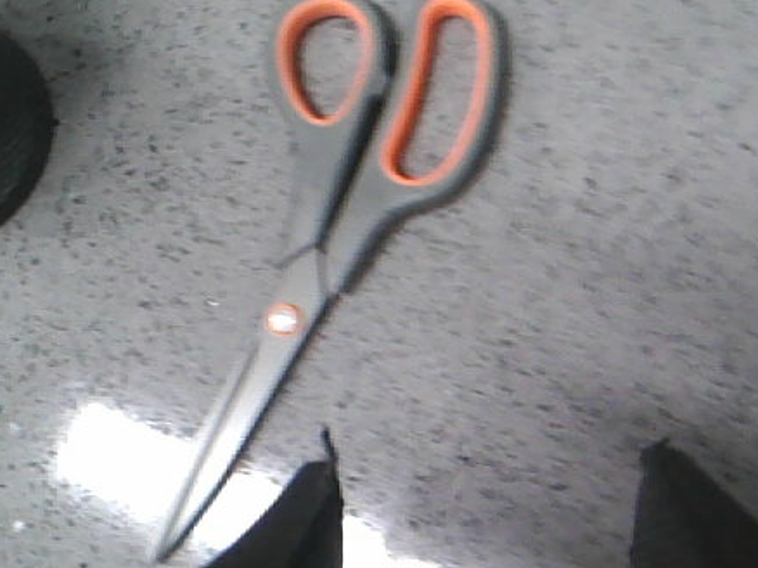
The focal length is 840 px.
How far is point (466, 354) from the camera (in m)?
0.263
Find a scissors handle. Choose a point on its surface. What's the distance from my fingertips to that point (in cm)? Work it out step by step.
Where the fingertips would meet: pixel (501, 517), depth ≈ 11.7 cm
Scissors handle: pixel (383, 193), depth ≈ 26.2 cm
Ahead = object depth - fingertip depth = 26.2 - 11.7 = 14.5 cm
Right of the fingertips ≈ -3.6 cm
Down from the fingertips ≈ -6.1 cm
Distance = √(ahead² + right² + down²) = √(14.5² + (-3.6)² + (-6.1)²) = 16.1 cm
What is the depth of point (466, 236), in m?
0.270
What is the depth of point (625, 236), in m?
0.267
